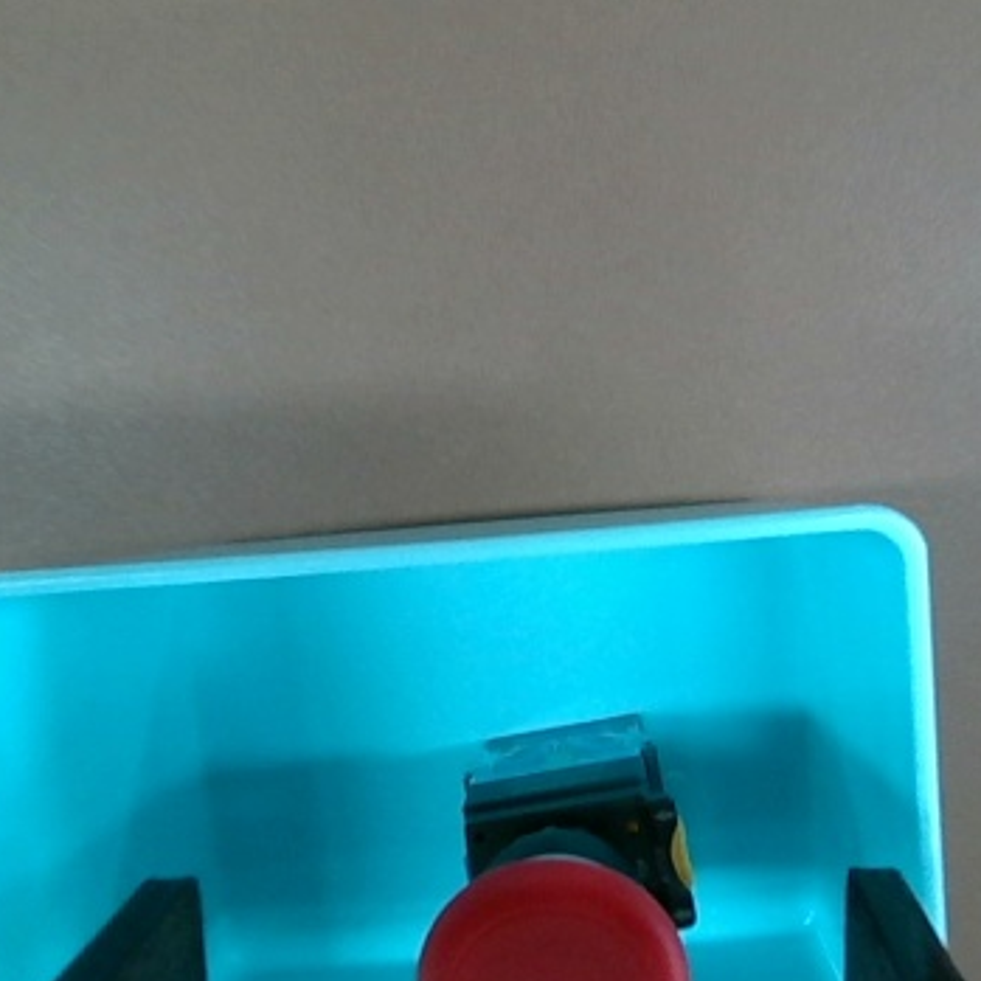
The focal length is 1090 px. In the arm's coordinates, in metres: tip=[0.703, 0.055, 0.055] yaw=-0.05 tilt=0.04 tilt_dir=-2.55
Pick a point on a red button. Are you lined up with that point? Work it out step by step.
Red button: pixel (555, 968)
Going straight down, the gripper lands at: (530, 899)
Gap right in the image: about 0.005 m
Gap up in the image: about -0.002 m
Image right, in the arm's axes = (cos(yaw), sin(yaw)) = (cos(-0.05), sin(-0.05)) = (0.999, -0.050)
Image up, in the arm's axes = (-sin(yaw), cos(yaw)) = (0.050, 0.999)
Move = gap right * image right + gap up * image up = 0.005 * (0.999, -0.050) + (-0.002) * (0.050, 0.999) = (0.005, -0.002) m
Target = tip + move = (0.703, 0.055) + (0.005, -0.002) = (0.708, 0.053) m
Length of the move = sqrt(0.005^2 + (-0.002)^2) = 0.005 m
Lined up (within 0.02 m)? 0.005 < 0.02, so yes
